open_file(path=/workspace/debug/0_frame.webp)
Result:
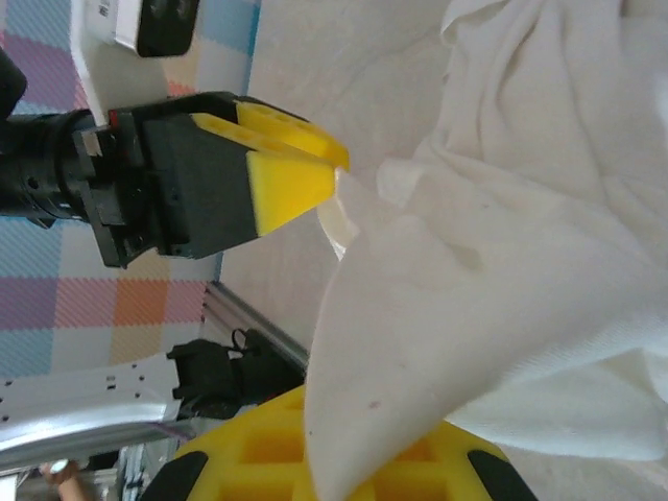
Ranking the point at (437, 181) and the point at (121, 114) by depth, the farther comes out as the point at (437, 181).
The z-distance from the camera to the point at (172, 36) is 17.8 centimetres.
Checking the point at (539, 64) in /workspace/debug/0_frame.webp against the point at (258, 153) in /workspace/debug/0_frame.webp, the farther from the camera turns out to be the point at (539, 64) in /workspace/debug/0_frame.webp.
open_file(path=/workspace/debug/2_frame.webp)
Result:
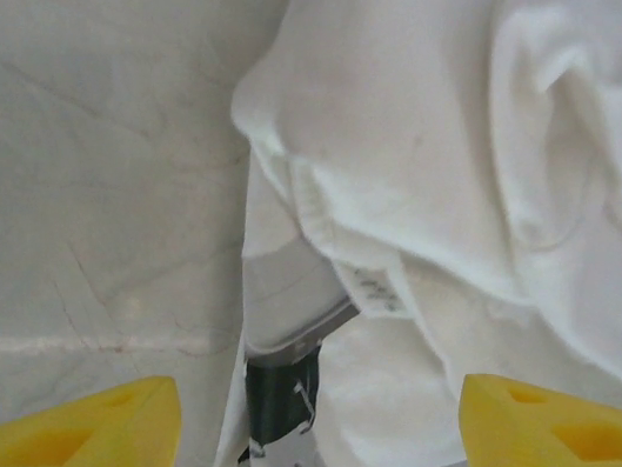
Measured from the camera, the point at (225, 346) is 16.1 centimetres away.
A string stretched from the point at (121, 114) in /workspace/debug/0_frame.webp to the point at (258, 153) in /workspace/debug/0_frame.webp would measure 6.0 centimetres.
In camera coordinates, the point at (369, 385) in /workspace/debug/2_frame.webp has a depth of 17.3 centimetres.
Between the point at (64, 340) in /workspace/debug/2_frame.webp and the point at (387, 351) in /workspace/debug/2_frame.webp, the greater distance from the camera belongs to the point at (387, 351) in /workspace/debug/2_frame.webp.
